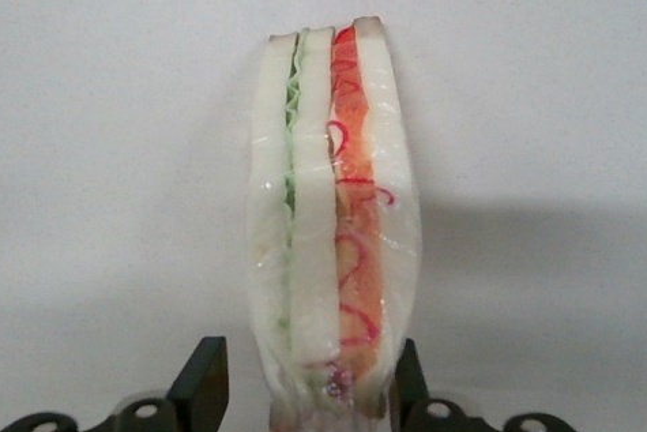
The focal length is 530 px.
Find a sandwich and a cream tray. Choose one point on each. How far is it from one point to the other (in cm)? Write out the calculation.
Sandwich: at (333, 226), depth ≈ 14.6 cm
Cream tray: at (74, 131), depth ≈ 22.3 cm
Gap across the image ≈ 11.8 cm
Depth gap = 22.3 - 14.6 = 7.7 cm
Distance = √(gap across the image² + depth gap²) = √(11.8² + 7.7²) = 14.1 cm
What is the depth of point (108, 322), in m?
0.237
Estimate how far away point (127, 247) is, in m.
0.231
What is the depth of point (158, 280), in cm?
23.3
